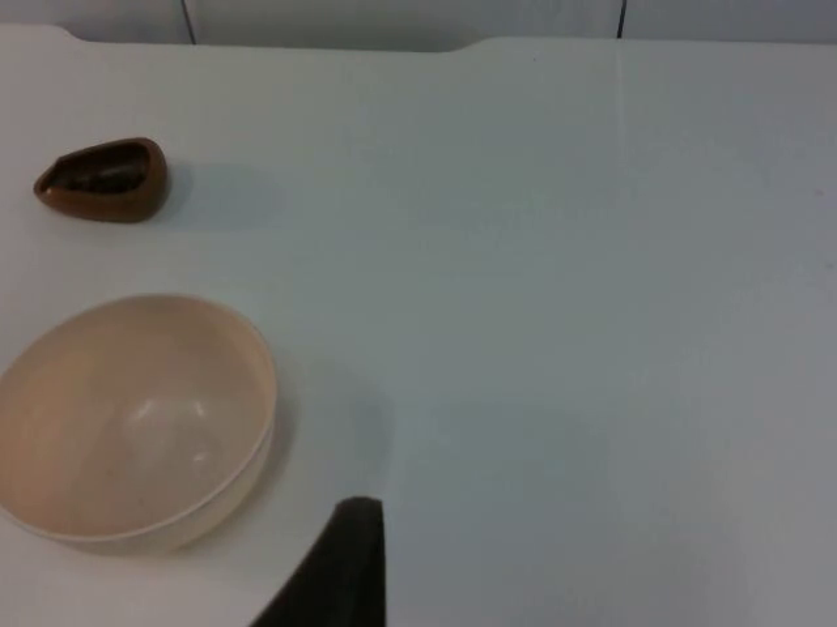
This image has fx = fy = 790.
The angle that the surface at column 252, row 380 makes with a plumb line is 17°.
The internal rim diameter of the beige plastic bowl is 0.139 m.
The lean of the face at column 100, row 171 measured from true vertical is 64°.
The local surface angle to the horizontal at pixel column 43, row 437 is 68°.
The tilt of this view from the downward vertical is 42°.
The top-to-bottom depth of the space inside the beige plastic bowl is 0.063 m.
